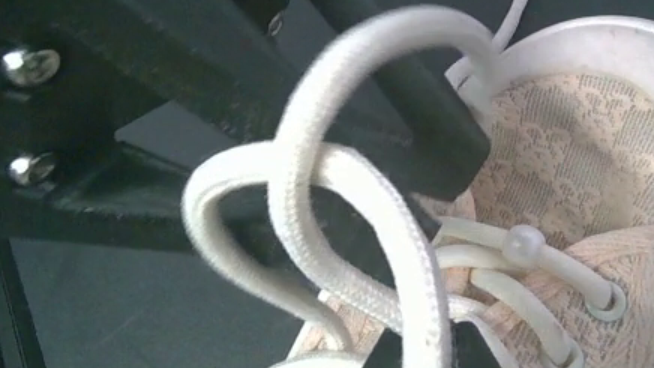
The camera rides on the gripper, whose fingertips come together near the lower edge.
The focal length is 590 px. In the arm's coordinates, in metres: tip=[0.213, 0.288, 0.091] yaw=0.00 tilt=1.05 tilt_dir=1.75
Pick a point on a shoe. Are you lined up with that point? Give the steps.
Shoe: pixel (591, 253)
Where the gripper would land if lowered vertically: (430, 353)
Offset right in the image ≈ 0.027 m
Offset up in the image ≈ 0.028 m
Image right, in the arm's axes = (cos(yaw), sin(yaw)) = (cos(0.00), sin(0.00)) = (1.000, 0.000)
Image up, in the arm's axes = (-sin(yaw), cos(yaw)) = (0.000, 1.000)
Move = offset right · image right + offset up · image up = 0.027 · (1.000, 0.000) + 0.028 · (0.000, 1.000) = (0.027, 0.028) m
Goal = tip + move = (0.213, 0.288) + (0.027, 0.028) = (0.240, 0.316) m
Length of the move = √(0.027² + 0.028²) = 0.039 m
Lined up (within 0.02 m)? 0.039 ≥ 0.02, so no
